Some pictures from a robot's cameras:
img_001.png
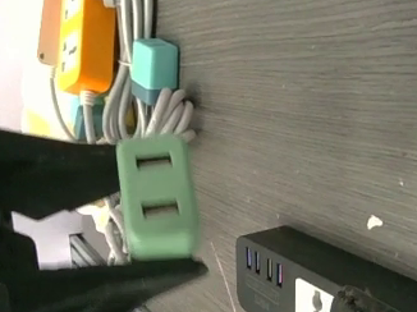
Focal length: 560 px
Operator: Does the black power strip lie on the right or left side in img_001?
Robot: right
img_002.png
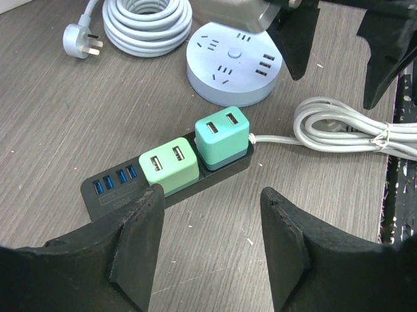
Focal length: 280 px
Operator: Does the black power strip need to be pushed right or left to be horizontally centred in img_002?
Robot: right
